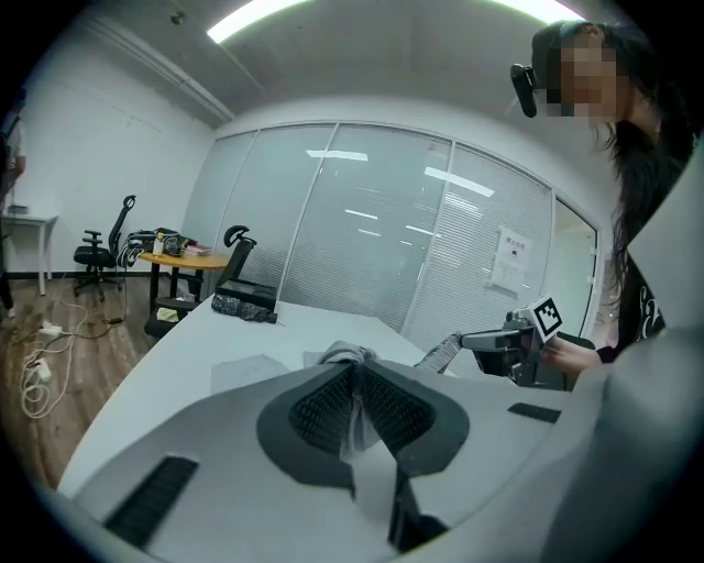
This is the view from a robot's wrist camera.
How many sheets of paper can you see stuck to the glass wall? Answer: Just one
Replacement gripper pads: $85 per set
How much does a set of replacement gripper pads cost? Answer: A set of replacement gripper pads costs $85.
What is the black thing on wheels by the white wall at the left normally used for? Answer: It's an office chair, used for sitting on at a desk.
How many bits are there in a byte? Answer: Eight bits
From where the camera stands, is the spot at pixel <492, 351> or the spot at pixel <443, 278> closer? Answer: spot at pixel <492, 351>
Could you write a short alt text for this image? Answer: Gripper holding grey cloth over a white table
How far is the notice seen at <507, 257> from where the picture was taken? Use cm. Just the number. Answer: 102.4
